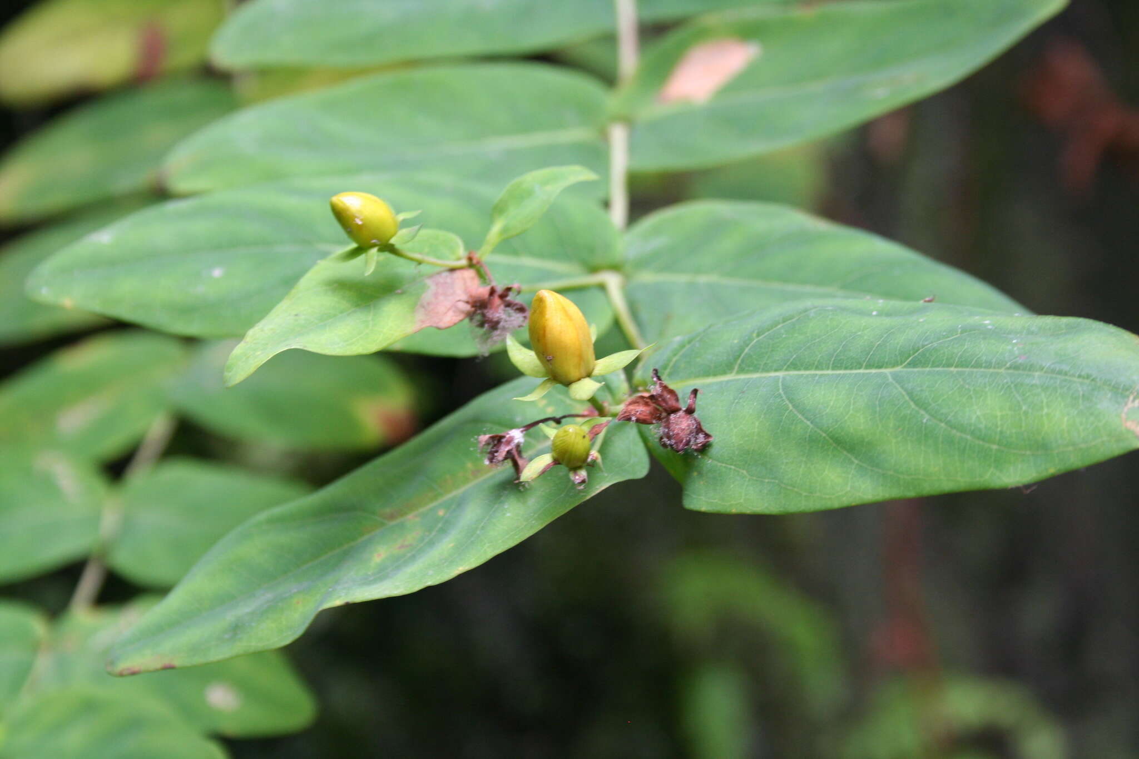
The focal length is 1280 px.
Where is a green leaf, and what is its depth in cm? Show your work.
Location: (282, 242)
Edges: (32, 274), (615, 233)
Size in pixels = √((615 - 32)² + (274 - 233)²) = 584 px
Physical size ≈ 8.8 cm
Depth = focal length · physical size / size in pixels = 1280 · 8.8 / 584 = 19.3 cm
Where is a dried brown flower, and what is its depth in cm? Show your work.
Location: (668, 417)
Edges: (634, 395), (708, 443)
Size in pixels = √((708 - 634)² + (443 - 395)²) = 88 px
Physical size ≈ 1.1 cm
Depth = focal length · physical size / size in pixels = 1280 · 1.1 / 88 = 16.0 cm
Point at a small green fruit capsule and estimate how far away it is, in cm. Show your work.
Location: (560, 337)
Edges: (542, 290), (577, 380)
Size in pixels = √((577 - 542)² + (380 - 290)²) = 97 px
Physical size ≈ 1.2 cm
Depth = focal length · physical size / size in pixels = 1280 · 1.2 / 97 = 15.8 cm
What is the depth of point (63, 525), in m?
0.28
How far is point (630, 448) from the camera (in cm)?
16.5
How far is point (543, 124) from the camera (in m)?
0.25
